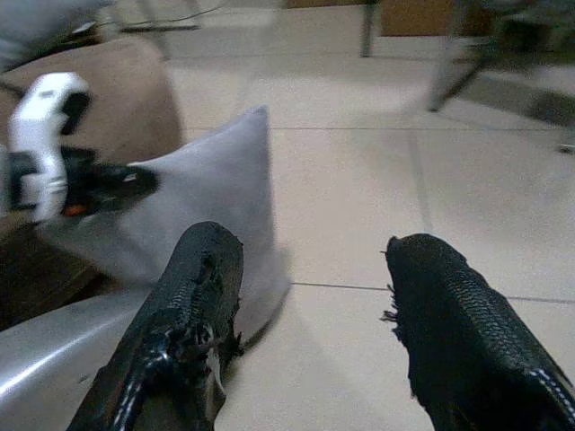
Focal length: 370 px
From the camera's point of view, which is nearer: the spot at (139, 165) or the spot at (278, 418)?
The spot at (139, 165)
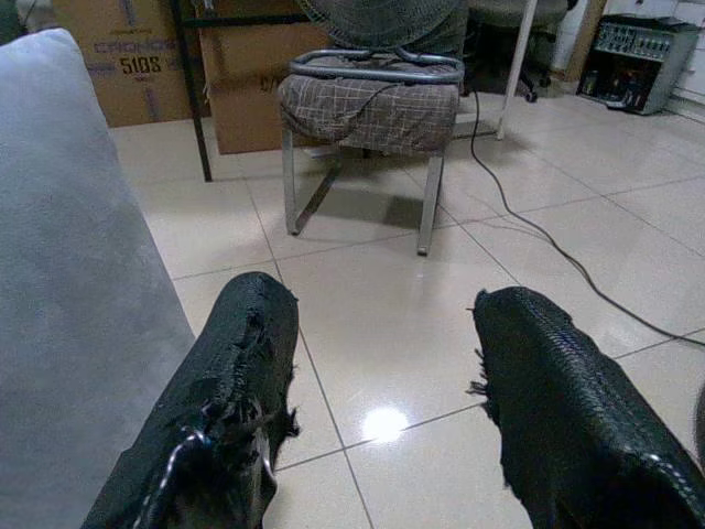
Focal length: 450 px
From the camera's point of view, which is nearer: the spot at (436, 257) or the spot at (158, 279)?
The spot at (158, 279)
